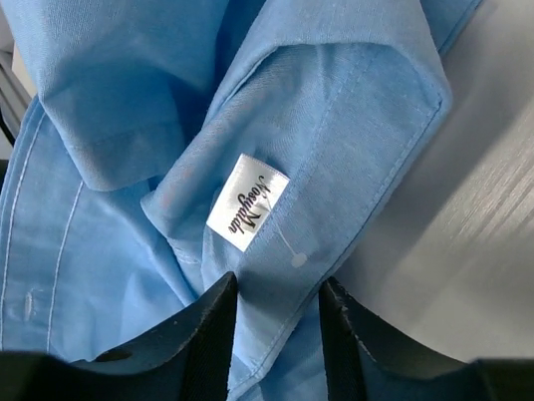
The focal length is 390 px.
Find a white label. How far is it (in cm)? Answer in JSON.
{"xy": [248, 201], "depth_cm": 13.2}
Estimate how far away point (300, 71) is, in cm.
11.4
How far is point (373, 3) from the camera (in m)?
0.098
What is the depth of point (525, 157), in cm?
12.4
